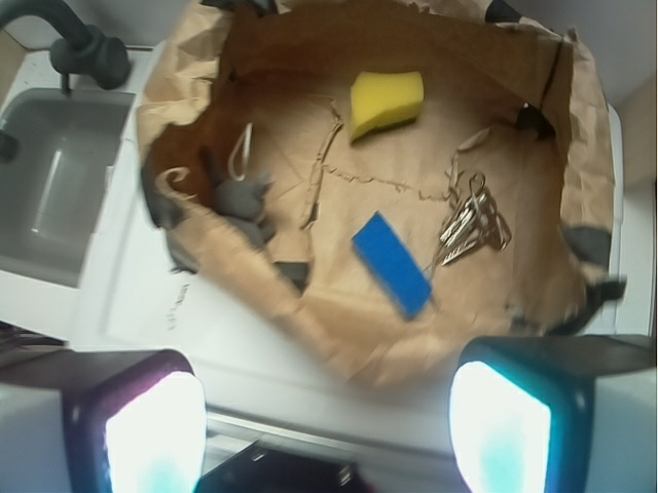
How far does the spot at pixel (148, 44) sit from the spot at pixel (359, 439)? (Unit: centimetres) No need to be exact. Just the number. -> 38
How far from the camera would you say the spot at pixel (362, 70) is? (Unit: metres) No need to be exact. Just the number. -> 0.25
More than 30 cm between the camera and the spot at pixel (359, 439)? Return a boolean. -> false
